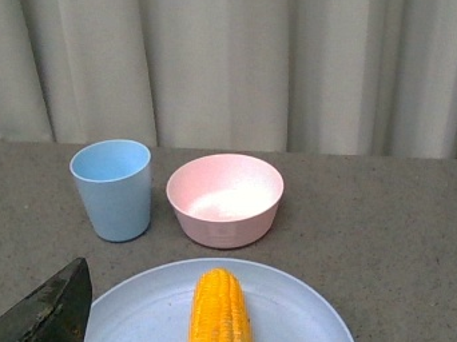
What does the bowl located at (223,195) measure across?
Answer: 114 mm
